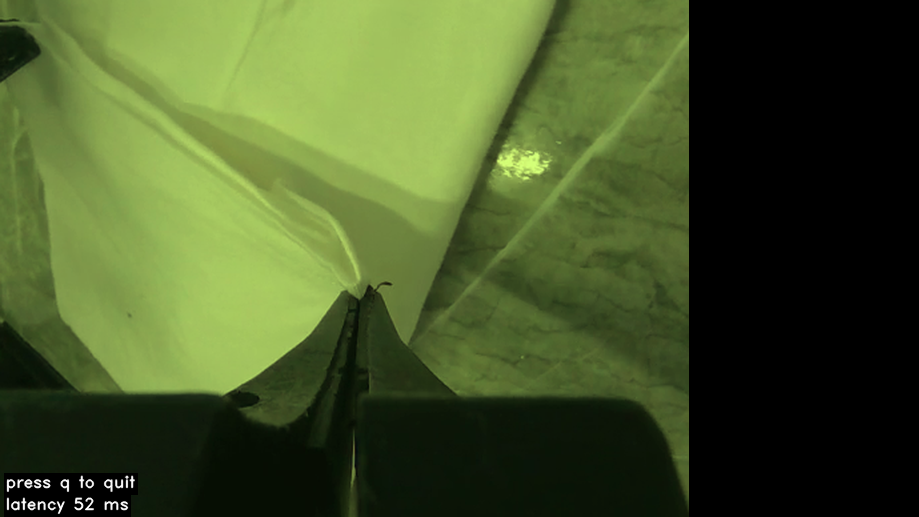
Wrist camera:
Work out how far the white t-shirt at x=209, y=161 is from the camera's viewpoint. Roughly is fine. around 8 inches
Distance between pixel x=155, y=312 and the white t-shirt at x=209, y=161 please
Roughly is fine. around 5 inches
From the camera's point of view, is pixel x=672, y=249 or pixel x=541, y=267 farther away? pixel x=541, y=267
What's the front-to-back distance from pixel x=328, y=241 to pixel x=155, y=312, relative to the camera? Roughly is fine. around 4 inches
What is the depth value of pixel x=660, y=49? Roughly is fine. around 4 inches
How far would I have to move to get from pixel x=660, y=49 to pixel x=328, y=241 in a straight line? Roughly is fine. around 4 inches
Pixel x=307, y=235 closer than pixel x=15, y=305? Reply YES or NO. YES
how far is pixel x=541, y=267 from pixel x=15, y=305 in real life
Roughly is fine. around 20 inches
